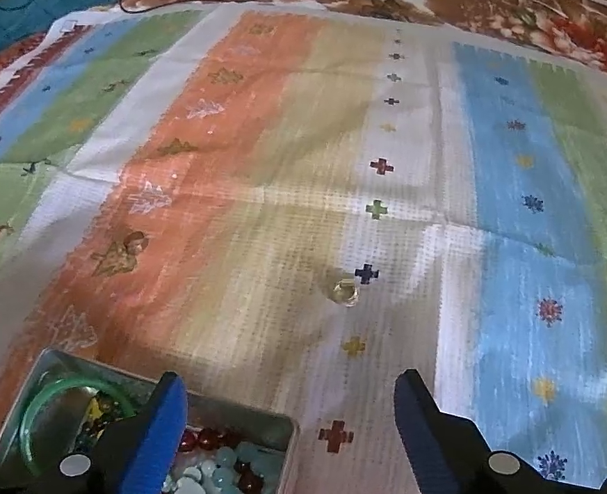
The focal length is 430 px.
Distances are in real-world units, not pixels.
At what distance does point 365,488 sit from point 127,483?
0.557 ft

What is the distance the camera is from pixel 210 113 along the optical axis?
0.423 metres

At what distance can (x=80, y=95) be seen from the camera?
1.528ft

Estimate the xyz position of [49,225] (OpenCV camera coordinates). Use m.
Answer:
(-0.221, -0.023, 0.327)

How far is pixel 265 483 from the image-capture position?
20.0 cm

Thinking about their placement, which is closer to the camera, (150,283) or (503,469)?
(503,469)

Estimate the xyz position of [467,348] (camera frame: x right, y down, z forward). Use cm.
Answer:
(10.6, 6.4, 25.6)

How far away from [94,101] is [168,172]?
0.615 ft

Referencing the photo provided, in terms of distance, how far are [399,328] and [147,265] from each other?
0.612 ft

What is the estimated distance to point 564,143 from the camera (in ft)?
1.329

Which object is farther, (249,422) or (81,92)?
(81,92)

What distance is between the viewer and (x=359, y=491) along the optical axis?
201mm

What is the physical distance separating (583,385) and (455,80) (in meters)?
0.379

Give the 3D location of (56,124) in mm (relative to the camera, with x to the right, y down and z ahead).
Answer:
(-286, -148, 426)

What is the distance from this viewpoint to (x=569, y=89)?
49.4 centimetres

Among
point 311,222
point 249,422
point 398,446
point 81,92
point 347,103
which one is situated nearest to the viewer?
point 249,422

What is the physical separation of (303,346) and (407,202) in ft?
0.479

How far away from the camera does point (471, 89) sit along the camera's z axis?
1.515 feet

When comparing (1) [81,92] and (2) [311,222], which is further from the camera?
(1) [81,92]

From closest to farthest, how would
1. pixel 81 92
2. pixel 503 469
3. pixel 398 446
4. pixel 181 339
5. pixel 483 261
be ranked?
pixel 503 469
pixel 398 446
pixel 181 339
pixel 483 261
pixel 81 92

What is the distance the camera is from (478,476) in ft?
0.230

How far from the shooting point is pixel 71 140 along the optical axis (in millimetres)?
401

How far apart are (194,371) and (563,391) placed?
24.4cm
